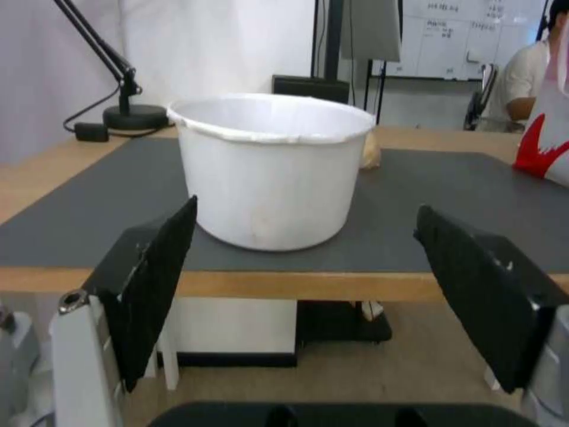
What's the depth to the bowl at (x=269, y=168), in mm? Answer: 242 millimetres
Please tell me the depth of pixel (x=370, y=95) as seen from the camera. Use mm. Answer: 3010 millimetres
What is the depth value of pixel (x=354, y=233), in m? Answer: 0.326 metres
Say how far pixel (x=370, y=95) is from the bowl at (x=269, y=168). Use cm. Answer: 305.3 centimetres
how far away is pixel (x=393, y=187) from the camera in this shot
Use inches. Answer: 17.6 inches
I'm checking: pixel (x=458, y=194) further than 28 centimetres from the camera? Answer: Yes
